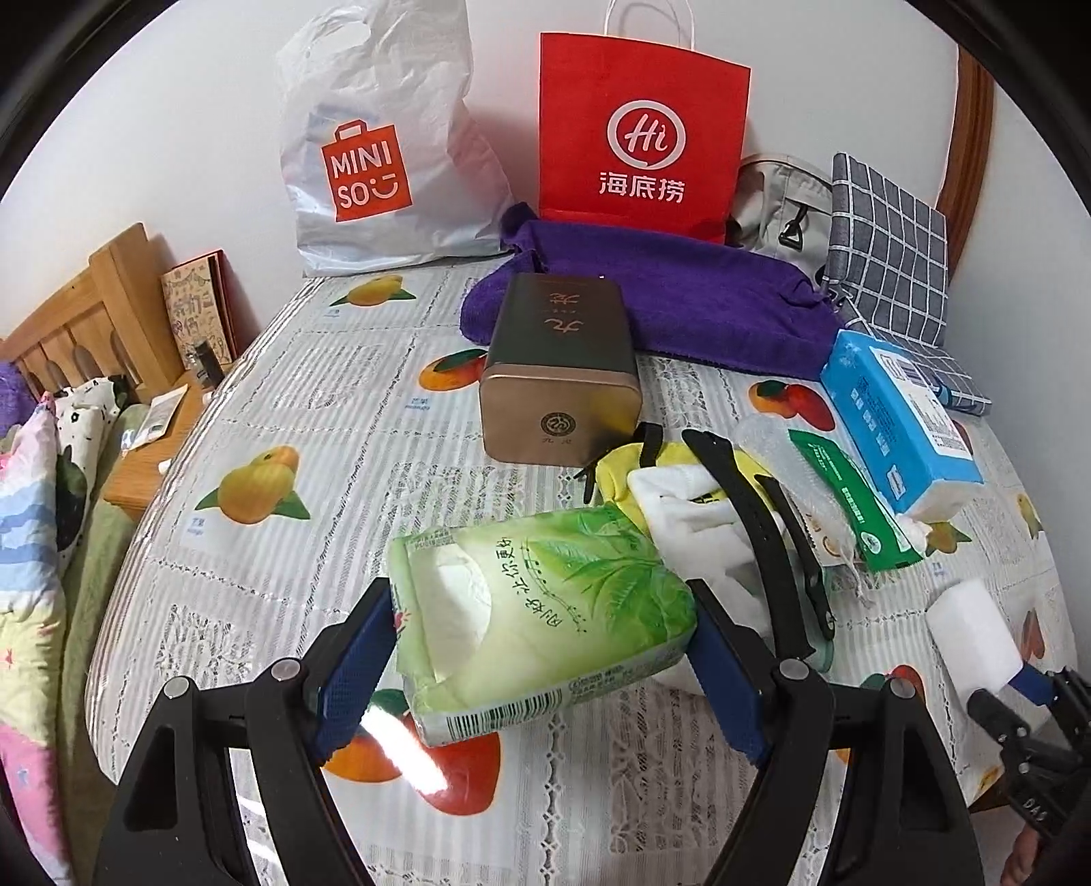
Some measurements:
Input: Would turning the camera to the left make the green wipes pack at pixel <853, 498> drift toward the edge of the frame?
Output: yes
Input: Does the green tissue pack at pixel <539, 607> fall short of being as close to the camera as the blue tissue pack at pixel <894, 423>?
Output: no
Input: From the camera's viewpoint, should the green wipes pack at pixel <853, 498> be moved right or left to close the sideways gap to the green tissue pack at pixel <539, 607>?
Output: left
